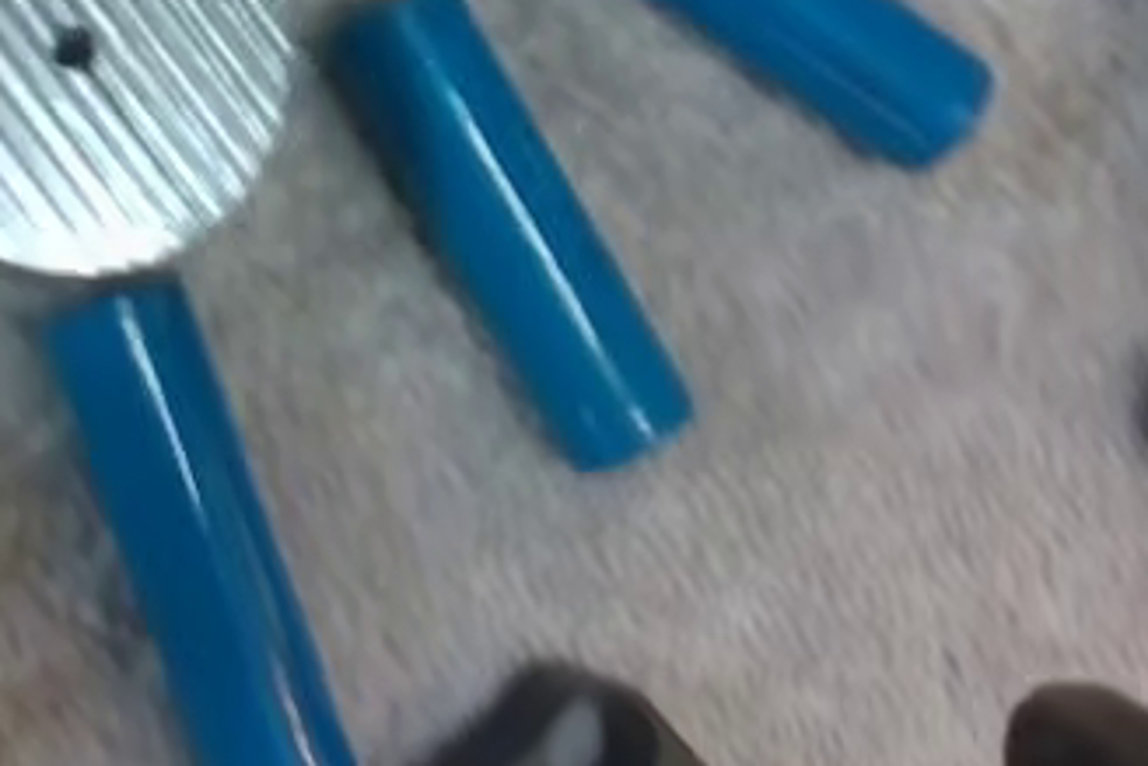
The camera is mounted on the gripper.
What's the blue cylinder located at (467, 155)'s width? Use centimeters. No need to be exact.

2 centimeters or so.

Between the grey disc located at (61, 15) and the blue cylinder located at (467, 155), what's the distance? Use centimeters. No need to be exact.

About 6 centimeters, straight-line.

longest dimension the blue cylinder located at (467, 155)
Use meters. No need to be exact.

0.06 meters or so.

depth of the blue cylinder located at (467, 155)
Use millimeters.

258 millimeters, roughly.

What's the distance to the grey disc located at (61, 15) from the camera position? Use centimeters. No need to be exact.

I'd estimate 23 centimeters.

